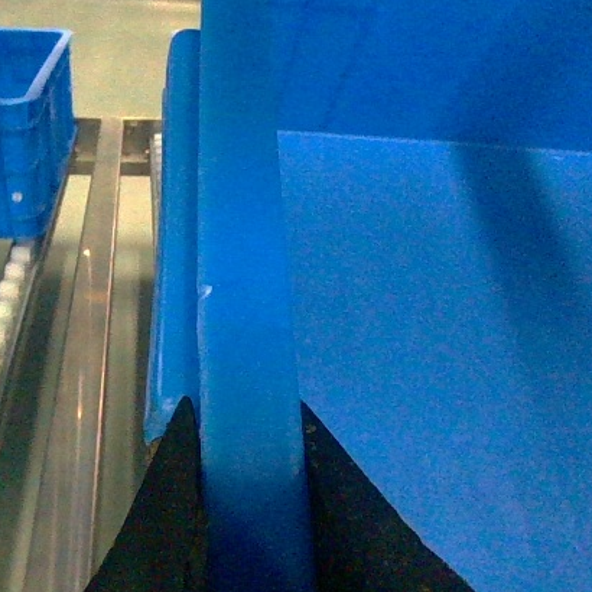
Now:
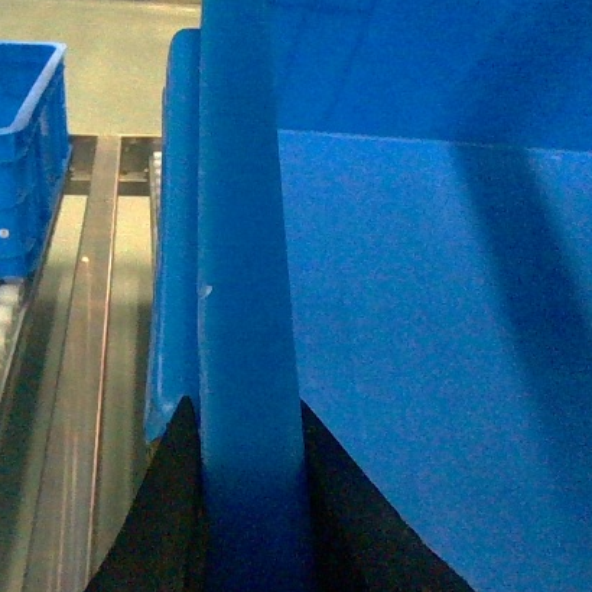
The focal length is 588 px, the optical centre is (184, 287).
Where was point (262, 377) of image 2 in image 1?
moved
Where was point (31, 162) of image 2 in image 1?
[41, 135]
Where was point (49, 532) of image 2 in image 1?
[62, 440]
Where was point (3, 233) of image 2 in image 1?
[17, 196]
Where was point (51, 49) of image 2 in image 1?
[57, 36]
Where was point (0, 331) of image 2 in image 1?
[14, 285]
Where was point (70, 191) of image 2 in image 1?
[75, 170]
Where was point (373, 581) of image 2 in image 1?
on the gripper
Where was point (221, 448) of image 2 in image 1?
on the gripper
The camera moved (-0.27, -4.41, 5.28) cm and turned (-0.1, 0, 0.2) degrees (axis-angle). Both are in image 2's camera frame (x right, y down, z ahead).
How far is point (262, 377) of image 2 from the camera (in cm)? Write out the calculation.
In image 1: it moved, so can't triangulate
Estimated depth ≈ 8.6 cm
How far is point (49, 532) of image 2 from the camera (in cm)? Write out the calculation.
In image 1: (62, 440)
Lens distortion: small
Corrected for the turn = (62, 440) rotated by (0.1, 0, -0.2) degrees = (63, 439)
Shift in y = 439 - 532 = -93 px
Pixels from centre = 439 - 287 = 152 px
Depth = (focal length × move down - pixels from centre × move ahead) / shift = (588 × (-4.41) - 152 × 5.28) / (-93) = (-2593.08 - 802.56) / (-93) = -3395.64 / (-93) = 36.5 cm
